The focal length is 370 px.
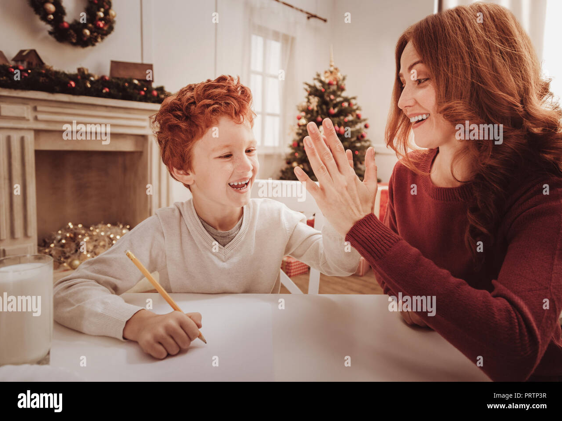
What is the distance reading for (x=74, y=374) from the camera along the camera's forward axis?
0.48 m

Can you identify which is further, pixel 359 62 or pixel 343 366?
pixel 359 62

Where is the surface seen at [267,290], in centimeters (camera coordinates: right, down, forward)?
(-4, 24, 113)

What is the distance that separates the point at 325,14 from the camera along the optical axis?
5119 mm

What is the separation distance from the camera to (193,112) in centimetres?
101

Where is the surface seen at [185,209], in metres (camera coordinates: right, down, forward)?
(-0.28, 0.00, 1.10)

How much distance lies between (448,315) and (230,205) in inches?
24.2

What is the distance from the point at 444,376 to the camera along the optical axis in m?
0.62

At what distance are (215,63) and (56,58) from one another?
156 cm

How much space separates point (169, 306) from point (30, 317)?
0.32 metres

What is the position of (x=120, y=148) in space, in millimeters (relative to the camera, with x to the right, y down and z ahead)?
(-1314, -507, 3070)

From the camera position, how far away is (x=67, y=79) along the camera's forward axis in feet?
8.59

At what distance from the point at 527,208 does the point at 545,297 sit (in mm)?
188

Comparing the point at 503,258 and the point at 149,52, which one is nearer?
the point at 503,258

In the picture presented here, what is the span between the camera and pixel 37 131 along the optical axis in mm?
2661

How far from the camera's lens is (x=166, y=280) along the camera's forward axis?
108cm

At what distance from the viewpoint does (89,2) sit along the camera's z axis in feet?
9.52

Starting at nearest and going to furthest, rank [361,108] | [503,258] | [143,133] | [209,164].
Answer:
[503,258] < [209,164] < [143,133] < [361,108]

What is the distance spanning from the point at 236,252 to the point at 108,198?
2.80m

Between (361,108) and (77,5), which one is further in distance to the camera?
(361,108)

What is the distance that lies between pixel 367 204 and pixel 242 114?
1.53 ft

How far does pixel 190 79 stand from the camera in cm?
385

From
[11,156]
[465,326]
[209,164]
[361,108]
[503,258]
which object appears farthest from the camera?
[361,108]
